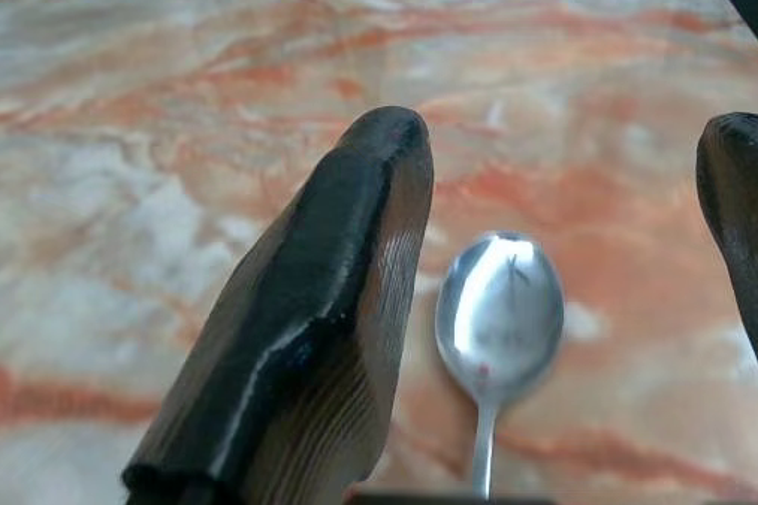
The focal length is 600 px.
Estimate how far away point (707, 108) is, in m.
0.321
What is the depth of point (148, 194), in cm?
24.4
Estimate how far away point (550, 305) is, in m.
0.189
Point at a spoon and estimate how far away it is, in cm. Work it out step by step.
Location: (500, 308)
Opposite edges: (435, 334), (537, 382)
Size in the image = √((537 − 435)² + (382 − 334)²) = 113 px
Actual size ≈ 3.2 cm
Distance = focal length × actual size / size in the image = 600 × 3.2 / 113 = 17.0 cm
